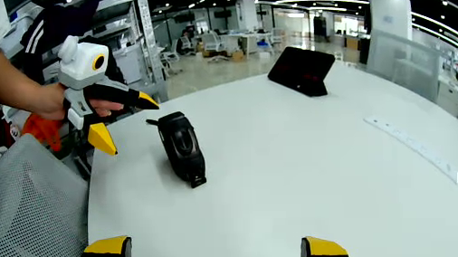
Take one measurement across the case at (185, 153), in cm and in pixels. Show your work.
Actual size ~ 11.1 cm
Edges: (164, 116), (202, 182)
Size in the image = sqrt((202 - 164)**2 + (182 - 116)**2) = 76 px
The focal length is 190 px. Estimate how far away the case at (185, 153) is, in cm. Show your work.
Distance = focal length * actual size / size in the image = 190 * 11.1 / 76 = 27.8 cm
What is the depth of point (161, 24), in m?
4.54
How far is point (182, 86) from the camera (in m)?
3.03
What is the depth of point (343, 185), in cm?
22.6
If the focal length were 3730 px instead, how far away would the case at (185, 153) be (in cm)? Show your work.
Distance = focal length * actual size / size in the image = 3730 * 11.1 / 76 = 544.8 cm
